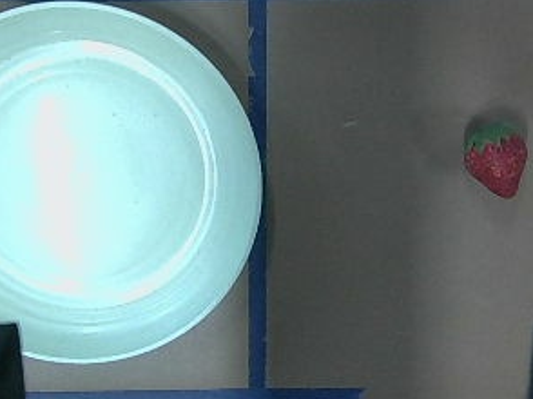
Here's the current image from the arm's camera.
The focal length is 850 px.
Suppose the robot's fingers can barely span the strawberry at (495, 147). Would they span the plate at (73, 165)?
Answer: No
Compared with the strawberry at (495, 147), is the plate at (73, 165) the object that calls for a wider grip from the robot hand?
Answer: Yes
